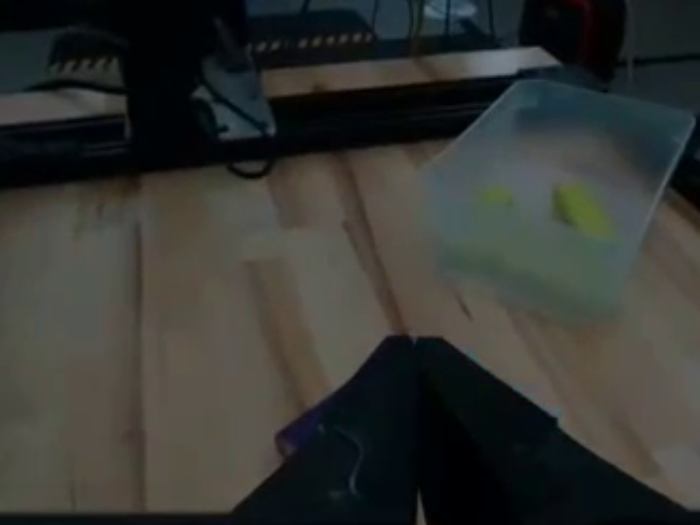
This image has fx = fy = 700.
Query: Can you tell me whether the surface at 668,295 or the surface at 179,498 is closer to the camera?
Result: surface at 179,498
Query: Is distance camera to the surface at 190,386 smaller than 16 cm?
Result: No
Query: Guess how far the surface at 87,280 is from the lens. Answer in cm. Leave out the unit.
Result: 43.3
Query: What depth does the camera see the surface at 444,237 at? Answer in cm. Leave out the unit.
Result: 43.6
